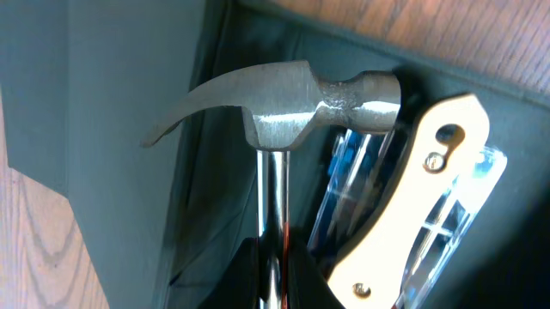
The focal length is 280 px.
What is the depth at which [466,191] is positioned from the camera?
133 mm

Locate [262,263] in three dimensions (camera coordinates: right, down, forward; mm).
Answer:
(-5, 35, 91)

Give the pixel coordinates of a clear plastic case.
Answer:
(344, 197)

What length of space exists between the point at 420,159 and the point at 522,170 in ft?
0.196

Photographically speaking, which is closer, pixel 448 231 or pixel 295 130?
pixel 295 130

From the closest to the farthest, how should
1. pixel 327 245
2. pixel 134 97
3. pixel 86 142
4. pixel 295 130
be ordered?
pixel 295 130 < pixel 327 245 < pixel 134 97 < pixel 86 142

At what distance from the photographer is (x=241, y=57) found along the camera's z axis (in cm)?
16.4

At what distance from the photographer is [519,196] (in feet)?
0.450

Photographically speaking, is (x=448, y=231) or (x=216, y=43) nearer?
(x=448, y=231)

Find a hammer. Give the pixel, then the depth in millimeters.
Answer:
(284, 99), 73 millimeters

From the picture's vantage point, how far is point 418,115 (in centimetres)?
11.8

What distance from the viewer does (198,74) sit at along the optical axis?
0.175m

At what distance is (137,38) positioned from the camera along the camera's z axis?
0.183 meters

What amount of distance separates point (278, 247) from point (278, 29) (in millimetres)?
116

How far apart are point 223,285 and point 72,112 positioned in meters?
0.228

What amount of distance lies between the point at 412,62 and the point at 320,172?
2.96 inches

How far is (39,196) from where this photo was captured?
268mm

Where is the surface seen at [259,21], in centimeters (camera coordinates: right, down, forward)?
(-1.0, -7.4, 15.4)

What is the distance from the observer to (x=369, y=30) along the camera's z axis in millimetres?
141
